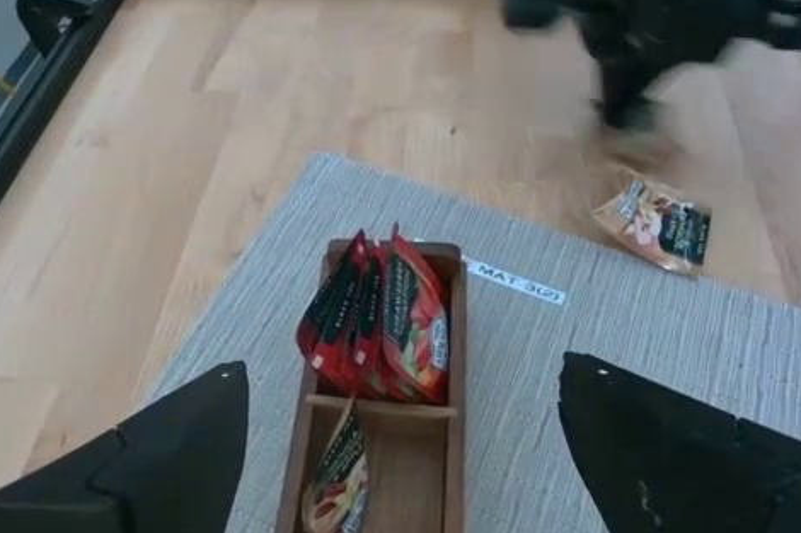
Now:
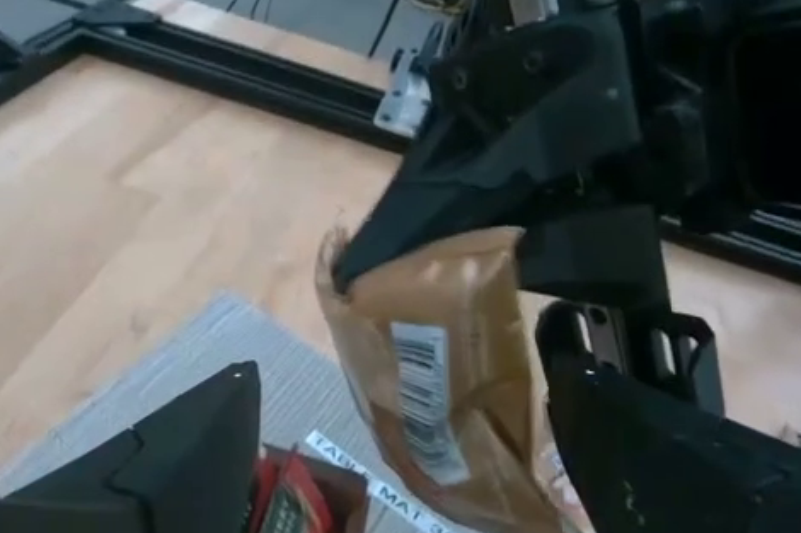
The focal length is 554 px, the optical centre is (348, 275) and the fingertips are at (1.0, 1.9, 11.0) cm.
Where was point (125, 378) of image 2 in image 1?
[261, 236]
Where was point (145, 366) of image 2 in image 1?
[273, 223]
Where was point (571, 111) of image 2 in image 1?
out of view
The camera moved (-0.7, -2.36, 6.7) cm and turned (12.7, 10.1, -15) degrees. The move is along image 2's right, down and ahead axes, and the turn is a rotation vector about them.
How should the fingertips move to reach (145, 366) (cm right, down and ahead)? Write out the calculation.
In image 1: (273, 223)
Lens distortion: small
Without the rotation = (273, 223) rotated by (-12.7, -10.1, 15) degrees = (171, 314)
Shift in y = 314 - 366 = -52 px
Pixels from centre = 314 - 275 = 39 px
Depth = (focal length × move down - pixels from centre × move ahead) / shift = (554 × (-2.36) - 39 × 6.7) / (-52) = (-1307.44 - 261.3) / (-52) = -1568.74 / (-52) = 30.2 cm
Right of the camera = (x - centre x) × depth / focal length = (145 - 348) × 30.2 / 554 = -11.1 cm
Down from the camera = (y - centre y) × depth / focal length = (366 - 275) × 30.2 / 554 = 5.0 cm
From the fingertips = (right, down, depth) - fingertips = (-11.1, 5.0, 30.2) - (1.0, 1.9, 11.0) = (-12.1, 3.1, 19.2) cm
Would the fingertips close on that exact spot? no
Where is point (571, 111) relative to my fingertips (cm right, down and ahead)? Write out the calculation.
In image 1: out of view, so can't triangulate
Depth by eye ≈ 12.3 cm
Right of the camera = (x - centre x) × depth / focal length = (571 - 348) × 12.3 / 554 = 5.0 cm
Down from the camera = (y - centre y) × depth / focal length = (111 - 275) × 12.3 / 554 = -3.6 cm
From the fingertips = (right, down, depth) - fingertips = (5.0, -3.6, 12.3) - (1.0, 1.9, 11.0) = (4.0, -5.5, 1.3) cm
Would the fingertips close on that exact spot? no
